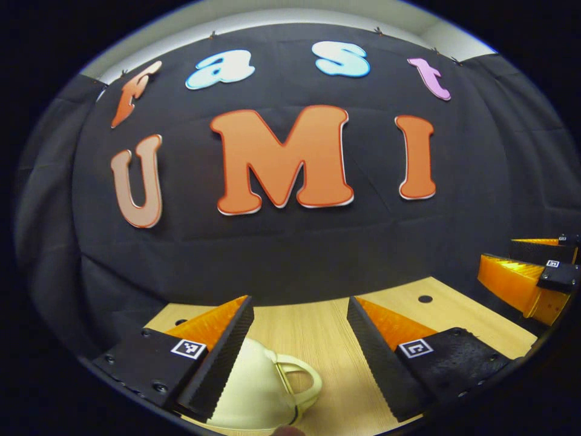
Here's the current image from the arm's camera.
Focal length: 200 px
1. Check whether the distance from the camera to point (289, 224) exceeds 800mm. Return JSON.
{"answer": false}
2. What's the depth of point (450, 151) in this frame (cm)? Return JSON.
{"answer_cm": 46.4}
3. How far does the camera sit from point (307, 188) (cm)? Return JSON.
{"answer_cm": 46.8}
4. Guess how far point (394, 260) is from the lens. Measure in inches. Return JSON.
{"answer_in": 21.6}
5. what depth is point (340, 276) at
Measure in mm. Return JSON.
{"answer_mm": 553}
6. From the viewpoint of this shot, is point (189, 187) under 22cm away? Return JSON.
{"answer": false}
